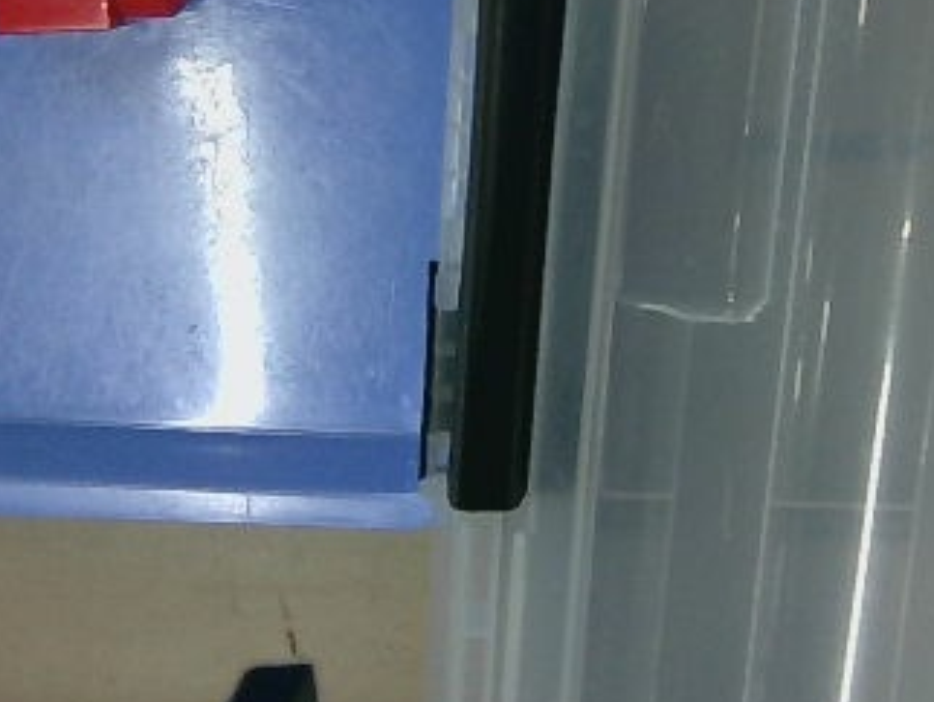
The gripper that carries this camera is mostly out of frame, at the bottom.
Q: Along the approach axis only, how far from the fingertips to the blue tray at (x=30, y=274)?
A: 31.1 centimetres
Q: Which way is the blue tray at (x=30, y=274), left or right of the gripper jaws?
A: Left
